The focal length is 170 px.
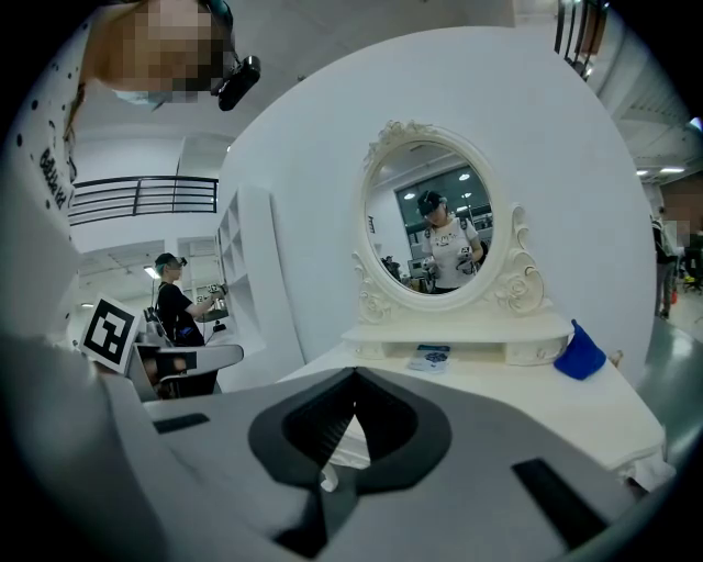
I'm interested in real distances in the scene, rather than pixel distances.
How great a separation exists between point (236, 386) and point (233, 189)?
2.35 m

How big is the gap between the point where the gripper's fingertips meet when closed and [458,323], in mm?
512

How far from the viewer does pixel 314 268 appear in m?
0.93

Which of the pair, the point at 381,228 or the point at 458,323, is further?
the point at 381,228

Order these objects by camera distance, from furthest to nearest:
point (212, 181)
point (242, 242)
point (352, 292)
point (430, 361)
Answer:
point (212, 181) > point (242, 242) > point (352, 292) > point (430, 361)

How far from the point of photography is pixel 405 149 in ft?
1.65

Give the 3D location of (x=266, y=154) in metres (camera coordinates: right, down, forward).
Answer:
(-0.764, -1.153, 1.145)

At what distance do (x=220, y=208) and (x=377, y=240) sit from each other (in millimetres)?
3301

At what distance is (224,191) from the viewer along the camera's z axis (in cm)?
212.2

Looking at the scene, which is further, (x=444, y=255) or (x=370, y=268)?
(x=370, y=268)

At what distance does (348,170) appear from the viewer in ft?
2.21

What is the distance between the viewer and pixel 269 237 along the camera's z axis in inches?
43.74

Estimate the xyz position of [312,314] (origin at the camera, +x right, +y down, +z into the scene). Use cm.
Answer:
(-25.3, 18.8, 101.4)

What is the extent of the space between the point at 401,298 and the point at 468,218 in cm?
35.6

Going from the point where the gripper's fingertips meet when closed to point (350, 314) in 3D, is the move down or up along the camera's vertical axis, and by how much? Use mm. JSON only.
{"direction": "down", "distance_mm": 95}

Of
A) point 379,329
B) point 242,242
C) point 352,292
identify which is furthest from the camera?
point 242,242

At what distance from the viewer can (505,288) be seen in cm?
38.7

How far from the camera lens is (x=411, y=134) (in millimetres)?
454

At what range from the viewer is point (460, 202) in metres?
0.45

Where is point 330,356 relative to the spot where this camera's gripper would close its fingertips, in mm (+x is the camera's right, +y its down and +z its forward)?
(-94, 263, 588)

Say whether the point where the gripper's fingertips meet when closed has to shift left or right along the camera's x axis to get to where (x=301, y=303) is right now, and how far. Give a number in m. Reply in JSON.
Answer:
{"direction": "left", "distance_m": 0.334}

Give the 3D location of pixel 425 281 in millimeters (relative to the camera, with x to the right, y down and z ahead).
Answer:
(259, -11, 562)

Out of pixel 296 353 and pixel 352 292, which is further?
pixel 296 353

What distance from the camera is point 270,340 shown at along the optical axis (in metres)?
1.02

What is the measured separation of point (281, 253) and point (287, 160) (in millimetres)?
666

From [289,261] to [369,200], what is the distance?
2.299 ft

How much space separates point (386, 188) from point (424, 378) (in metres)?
0.67
